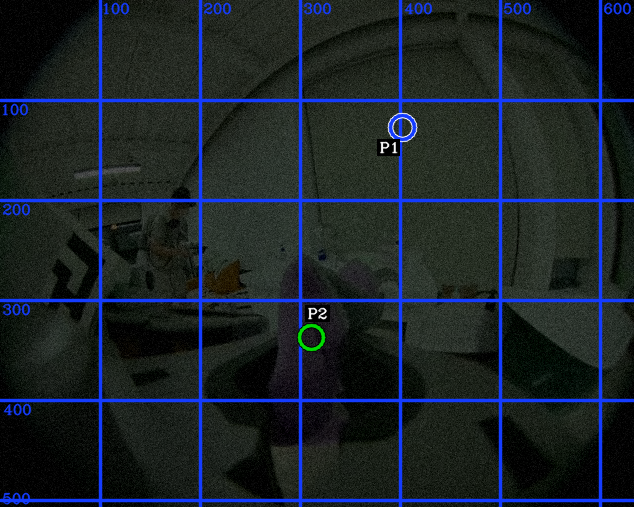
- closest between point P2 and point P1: Point P2
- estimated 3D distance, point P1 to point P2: 1336 millimeters
